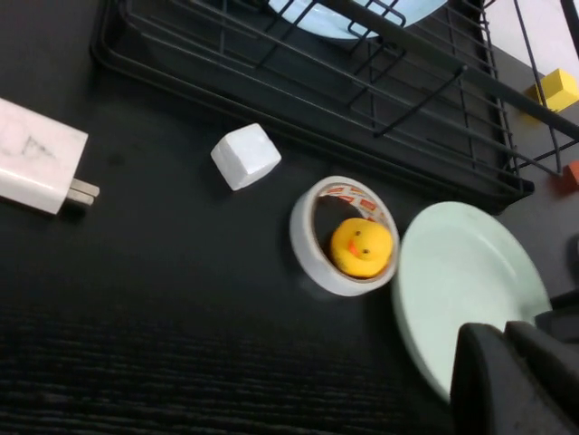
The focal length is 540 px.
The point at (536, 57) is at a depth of 30 in.
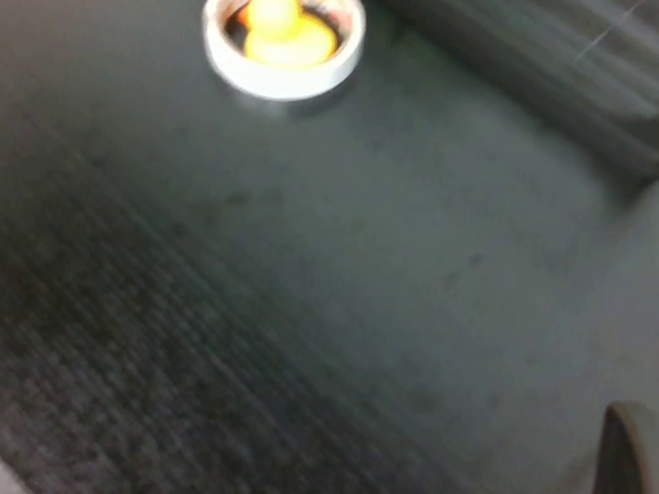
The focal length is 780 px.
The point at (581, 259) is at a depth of 16 in.
